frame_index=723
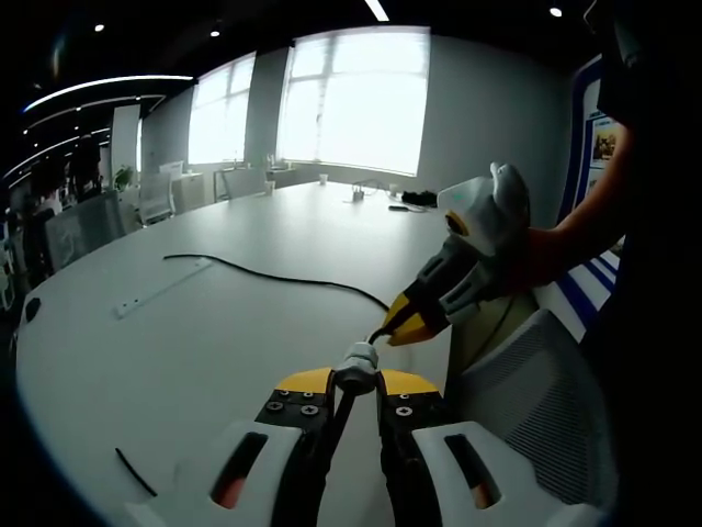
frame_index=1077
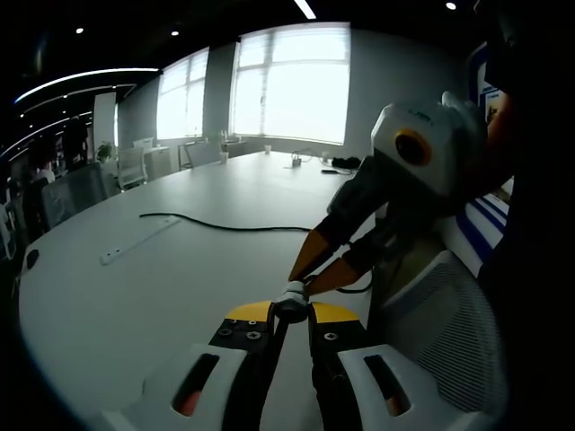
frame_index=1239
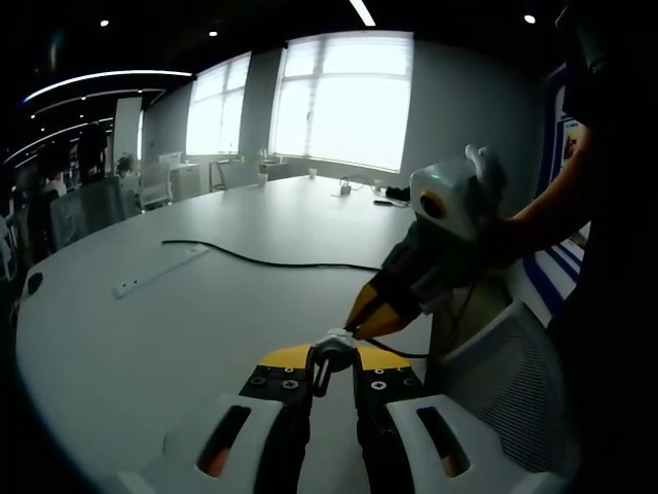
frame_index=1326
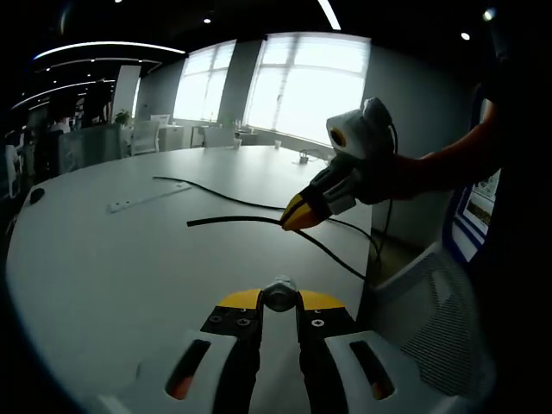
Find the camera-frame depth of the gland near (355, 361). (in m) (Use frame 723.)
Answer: ~0.12 m
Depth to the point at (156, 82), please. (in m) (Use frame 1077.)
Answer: ~3.13 m
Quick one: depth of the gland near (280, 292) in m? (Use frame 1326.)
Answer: ~0.11 m
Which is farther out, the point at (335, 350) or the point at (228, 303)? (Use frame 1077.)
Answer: the point at (228, 303)
